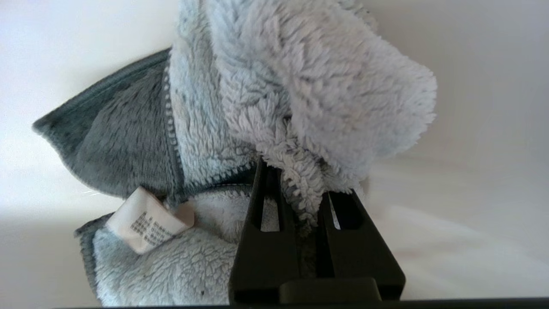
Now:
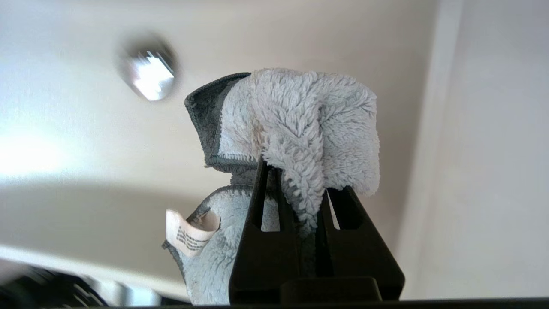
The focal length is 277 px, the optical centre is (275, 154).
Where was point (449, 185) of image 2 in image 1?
out of view
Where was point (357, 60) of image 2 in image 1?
out of view
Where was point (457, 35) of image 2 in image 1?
out of view
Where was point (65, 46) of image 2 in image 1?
out of view
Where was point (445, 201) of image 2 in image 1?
out of view
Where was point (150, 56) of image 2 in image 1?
out of view
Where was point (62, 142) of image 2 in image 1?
out of view
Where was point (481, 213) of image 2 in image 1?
out of view
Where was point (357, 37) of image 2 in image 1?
out of view
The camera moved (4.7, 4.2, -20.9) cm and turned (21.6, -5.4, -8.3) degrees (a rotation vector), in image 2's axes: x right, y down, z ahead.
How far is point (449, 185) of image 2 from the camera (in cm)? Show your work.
Same point in image 1: out of view, so can't triangulate
Estimated depth ~ 23.8 cm
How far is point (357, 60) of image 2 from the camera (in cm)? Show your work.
Same point in image 1: out of view, so can't triangulate
Estimated depth ~ 25.3 cm
